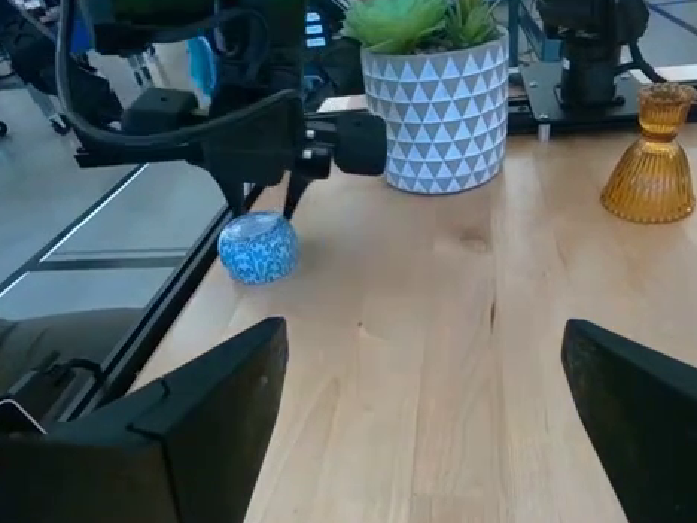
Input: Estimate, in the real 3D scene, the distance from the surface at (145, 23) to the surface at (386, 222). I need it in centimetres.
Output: About 23.0 cm.
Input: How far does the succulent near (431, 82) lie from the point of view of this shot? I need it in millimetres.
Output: About 379 mm.
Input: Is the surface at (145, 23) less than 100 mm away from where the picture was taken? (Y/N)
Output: N.
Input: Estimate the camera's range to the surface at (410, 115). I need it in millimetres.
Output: About 401 mm.
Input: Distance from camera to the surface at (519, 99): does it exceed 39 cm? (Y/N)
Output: Y.
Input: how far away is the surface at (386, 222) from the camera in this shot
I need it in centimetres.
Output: About 42.1 cm.
